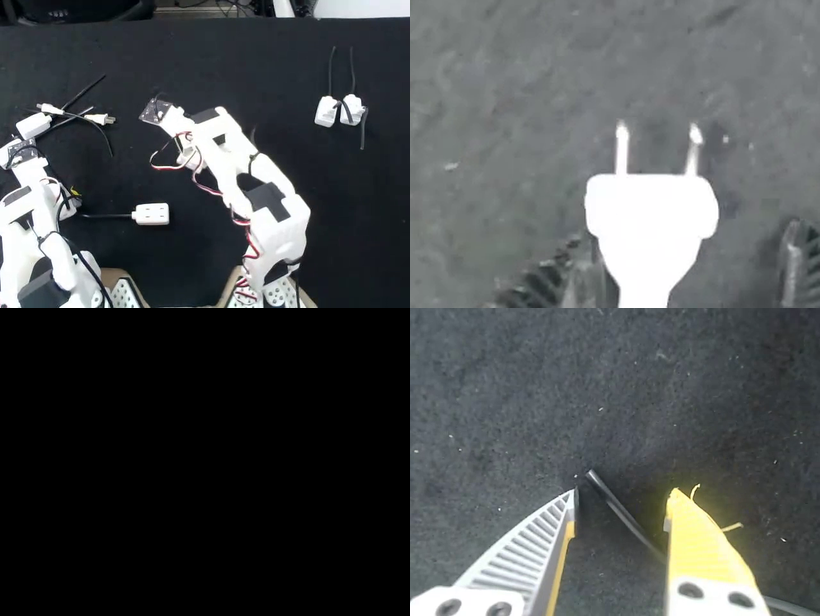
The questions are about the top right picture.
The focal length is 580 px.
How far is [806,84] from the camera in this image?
0.108m

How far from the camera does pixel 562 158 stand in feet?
0.373

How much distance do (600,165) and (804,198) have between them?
0.042m

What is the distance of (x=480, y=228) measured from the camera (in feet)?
0.391

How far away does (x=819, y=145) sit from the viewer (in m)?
0.113

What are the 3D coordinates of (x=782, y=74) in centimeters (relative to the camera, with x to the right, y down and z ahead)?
(3.1, -1.5, 10.8)

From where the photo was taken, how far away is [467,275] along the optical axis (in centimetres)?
12.3

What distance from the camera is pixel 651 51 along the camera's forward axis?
106mm

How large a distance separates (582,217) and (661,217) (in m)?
0.017

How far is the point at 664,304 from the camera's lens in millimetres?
117

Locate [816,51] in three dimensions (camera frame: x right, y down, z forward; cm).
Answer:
(3.7, -1.9, 10.6)

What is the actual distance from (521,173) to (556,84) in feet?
0.064

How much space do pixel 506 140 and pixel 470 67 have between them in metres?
0.015

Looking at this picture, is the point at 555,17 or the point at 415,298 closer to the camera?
the point at 555,17

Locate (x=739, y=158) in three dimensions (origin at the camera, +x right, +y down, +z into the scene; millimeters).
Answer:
(25, 1, 114)

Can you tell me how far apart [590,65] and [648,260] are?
3.9 cm

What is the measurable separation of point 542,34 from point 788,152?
2.06 inches

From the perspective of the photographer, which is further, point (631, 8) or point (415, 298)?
point (415, 298)

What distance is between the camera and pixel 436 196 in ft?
0.383

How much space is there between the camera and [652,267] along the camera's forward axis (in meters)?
0.111
